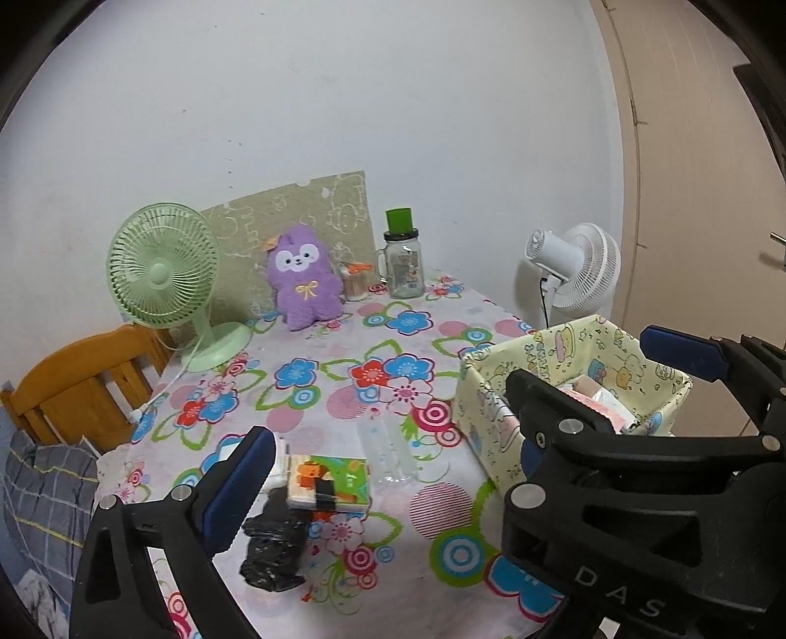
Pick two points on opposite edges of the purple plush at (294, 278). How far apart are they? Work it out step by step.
Physical span ≈ 13.4 cm
Edge pixels: (271, 286), (333, 266)
Span in pixels = √((333 - 271)² + (286 - 266)²) = 65 px
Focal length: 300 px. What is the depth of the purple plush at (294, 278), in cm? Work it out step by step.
Depth = focal length · physical span / span in pixels = 300 · 13.4 / 65 = 61.8 cm
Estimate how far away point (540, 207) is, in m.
0.813
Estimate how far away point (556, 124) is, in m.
0.686
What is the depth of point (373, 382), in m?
0.418
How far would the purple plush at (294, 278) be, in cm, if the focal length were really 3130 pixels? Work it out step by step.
Depth = focal length · physical span / span in pixels = 3130 · 13.4 / 65 = 645.3 cm
